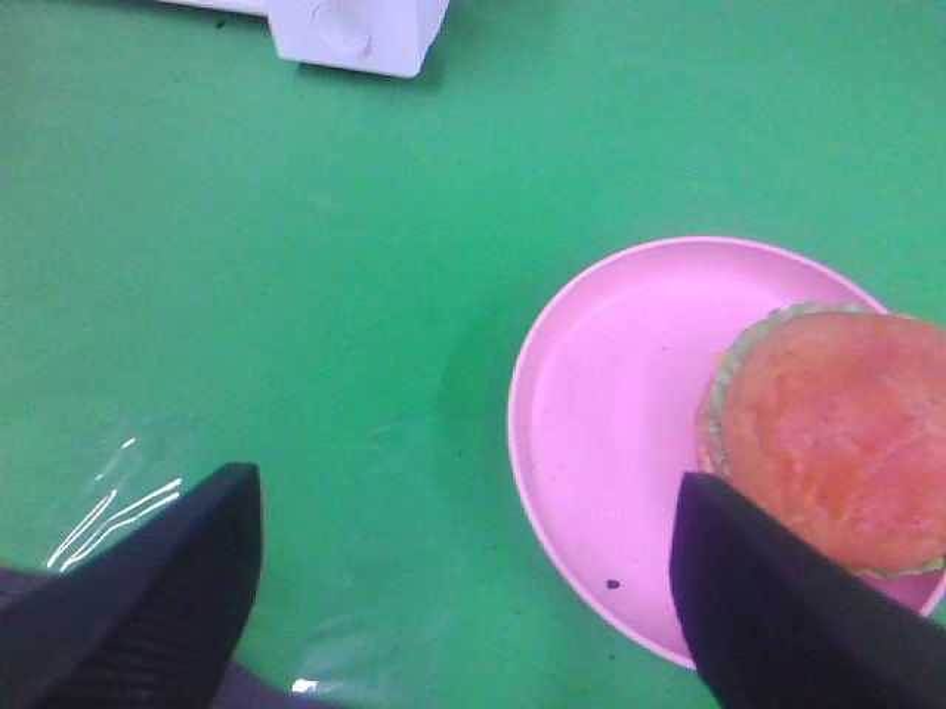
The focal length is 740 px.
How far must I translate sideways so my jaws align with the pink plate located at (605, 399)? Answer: Right 7.2 cm
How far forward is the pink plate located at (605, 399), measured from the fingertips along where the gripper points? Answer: Approx. 23.9 cm
